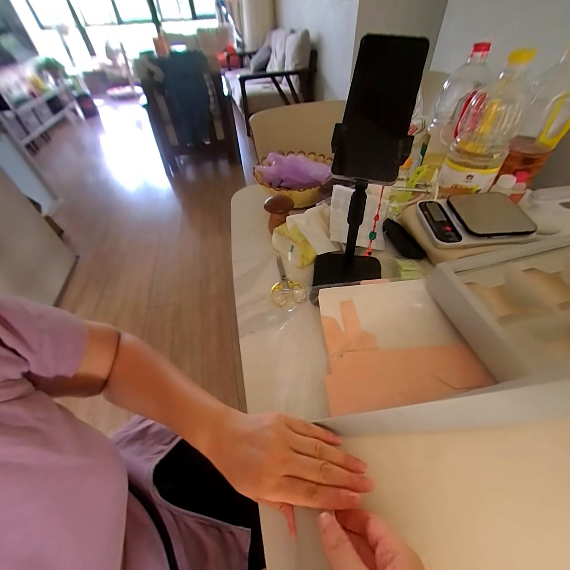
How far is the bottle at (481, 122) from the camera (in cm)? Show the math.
Opposite edges: (515, 49), (462, 193)
Physical size ≈ 30.8 cm
Apparent size = √((515 − 462)² + (193 − 49)²) = 153 px
Focal length ≈ 270 px
Depth = focal length × physical size / apparent size = 270 × 30.8 / 153 = 54.4 cm
